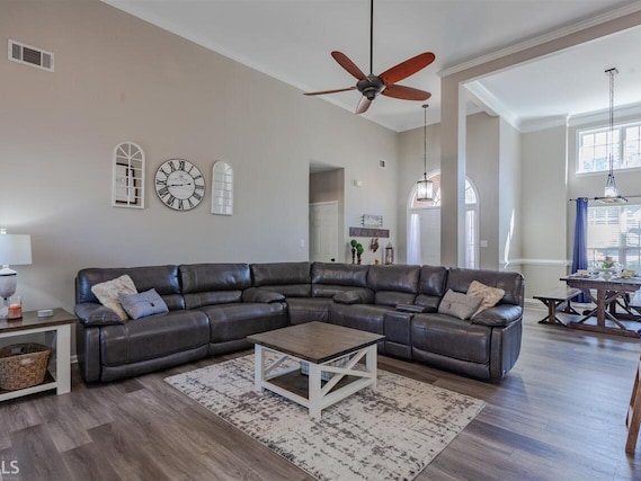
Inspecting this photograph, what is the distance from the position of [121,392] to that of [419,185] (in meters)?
5.55

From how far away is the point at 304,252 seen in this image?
630 cm

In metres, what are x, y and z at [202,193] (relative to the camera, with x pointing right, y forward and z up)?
(-1.60, 4.84, 0.64)

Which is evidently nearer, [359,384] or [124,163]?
[359,384]

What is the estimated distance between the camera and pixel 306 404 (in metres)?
2.60

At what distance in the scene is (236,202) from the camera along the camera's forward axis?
5249mm

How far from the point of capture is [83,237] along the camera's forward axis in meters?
3.85

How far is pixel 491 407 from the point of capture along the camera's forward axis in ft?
9.04

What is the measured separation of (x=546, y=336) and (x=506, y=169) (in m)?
3.49

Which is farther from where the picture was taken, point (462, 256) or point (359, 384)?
point (462, 256)

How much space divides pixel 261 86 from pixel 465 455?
5.33m

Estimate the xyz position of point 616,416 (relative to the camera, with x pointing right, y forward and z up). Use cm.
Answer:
(219, 261, -130)

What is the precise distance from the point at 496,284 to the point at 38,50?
17.3ft

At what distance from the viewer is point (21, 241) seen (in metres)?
3.01

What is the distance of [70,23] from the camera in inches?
147

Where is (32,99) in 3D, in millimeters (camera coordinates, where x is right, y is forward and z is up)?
(-2832, 3515, 1383)

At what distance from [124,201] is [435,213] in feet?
19.9

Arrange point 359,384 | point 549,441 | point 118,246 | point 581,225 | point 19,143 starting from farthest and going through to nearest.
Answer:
point 581,225
point 118,246
point 19,143
point 359,384
point 549,441

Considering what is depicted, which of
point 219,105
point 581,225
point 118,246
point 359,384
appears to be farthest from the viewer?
point 581,225

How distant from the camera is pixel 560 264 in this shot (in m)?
7.07

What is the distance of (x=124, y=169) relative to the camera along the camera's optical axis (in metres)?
4.13

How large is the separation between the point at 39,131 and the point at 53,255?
1242 millimetres

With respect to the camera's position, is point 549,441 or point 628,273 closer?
point 549,441
